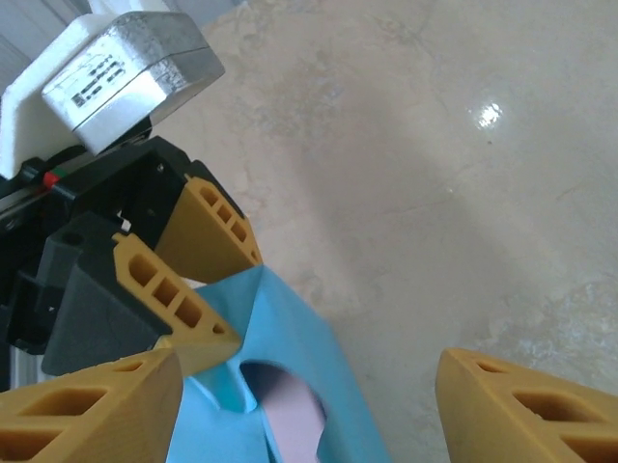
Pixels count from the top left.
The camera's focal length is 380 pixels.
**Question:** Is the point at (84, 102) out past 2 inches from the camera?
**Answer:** yes

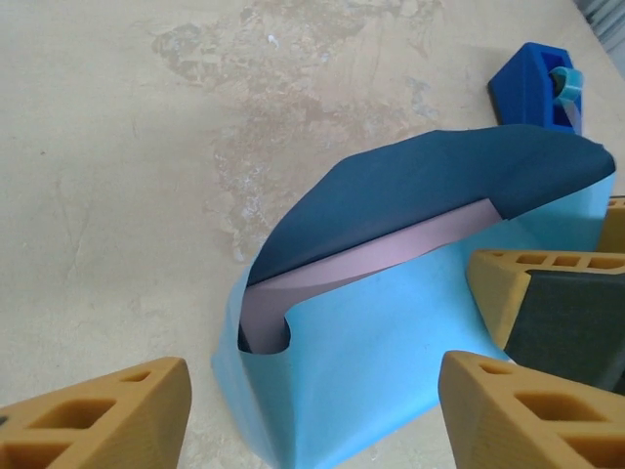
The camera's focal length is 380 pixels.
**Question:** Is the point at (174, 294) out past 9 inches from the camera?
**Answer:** yes

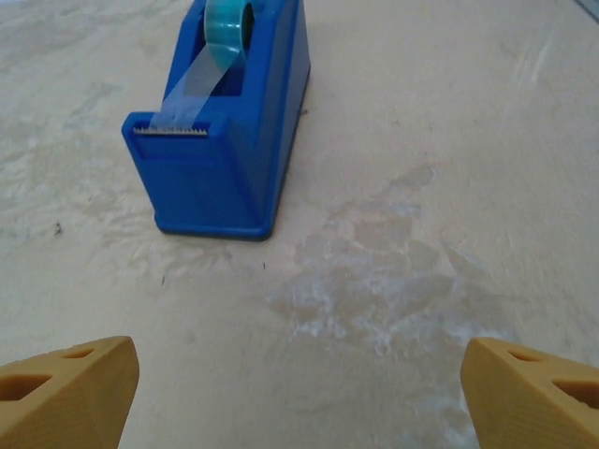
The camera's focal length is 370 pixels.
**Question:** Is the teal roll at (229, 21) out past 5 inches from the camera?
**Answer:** yes

